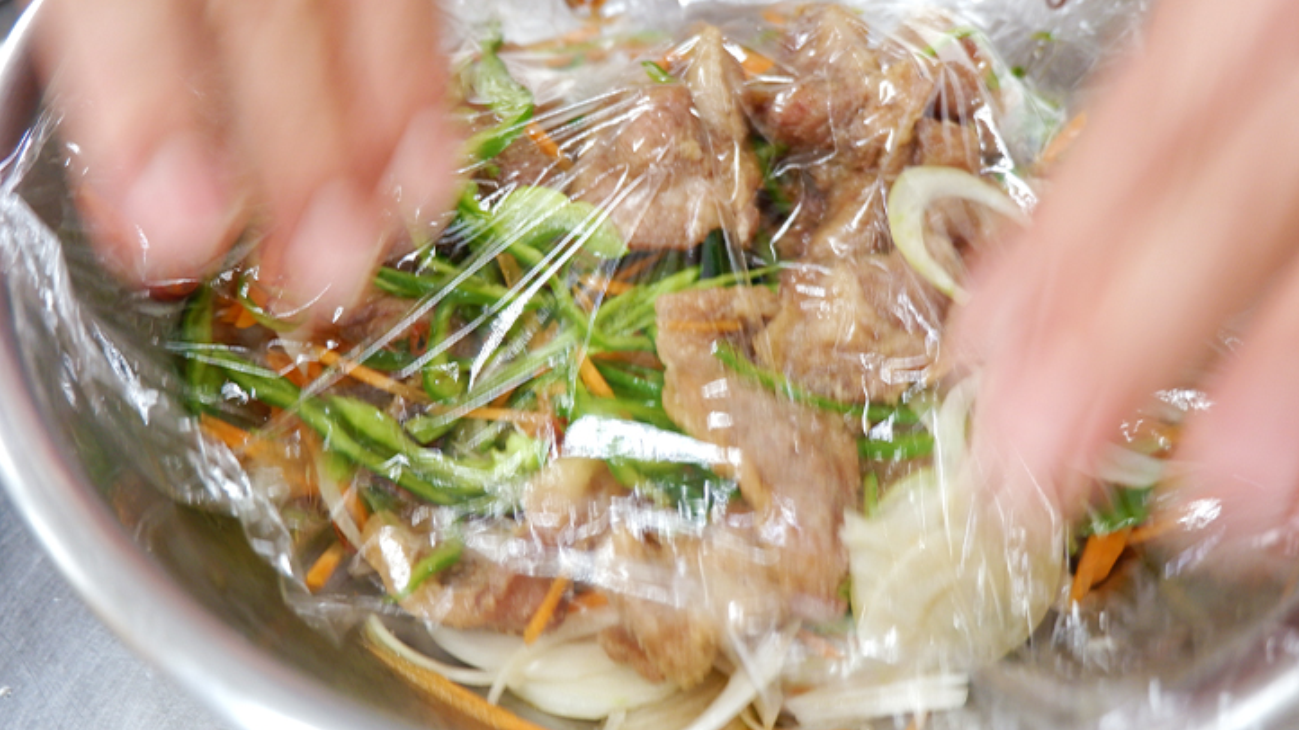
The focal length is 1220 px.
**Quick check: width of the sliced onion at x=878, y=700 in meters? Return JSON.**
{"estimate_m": 0.006}

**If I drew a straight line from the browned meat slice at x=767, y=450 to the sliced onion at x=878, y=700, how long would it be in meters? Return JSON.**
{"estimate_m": 0.050}

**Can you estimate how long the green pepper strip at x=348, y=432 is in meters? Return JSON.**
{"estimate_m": 0.060}

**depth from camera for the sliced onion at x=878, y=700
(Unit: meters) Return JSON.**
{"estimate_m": 0.222}

